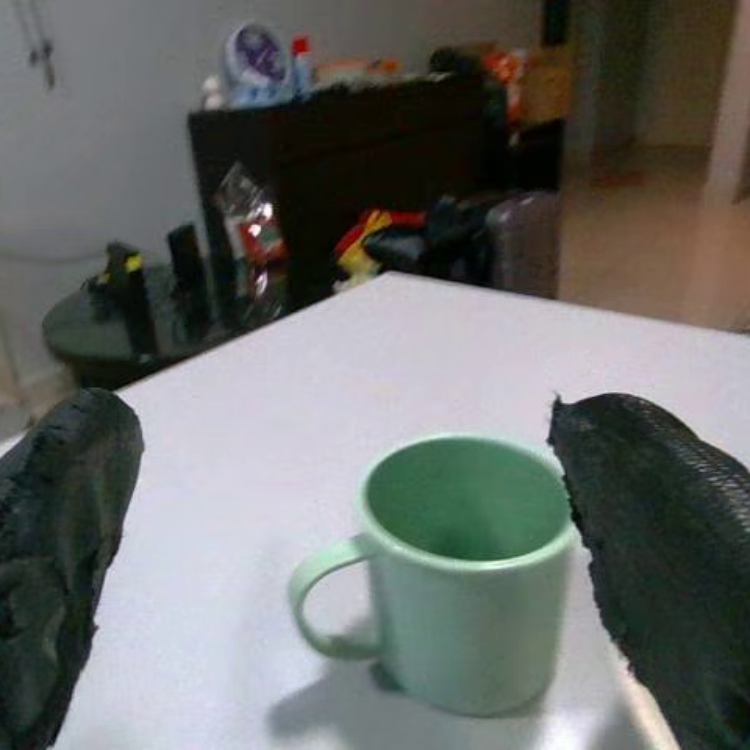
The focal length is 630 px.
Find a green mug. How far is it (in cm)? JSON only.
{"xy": [467, 571], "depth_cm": 21.4}
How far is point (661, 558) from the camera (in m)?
0.072
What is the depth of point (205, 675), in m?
0.271
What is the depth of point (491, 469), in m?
0.274
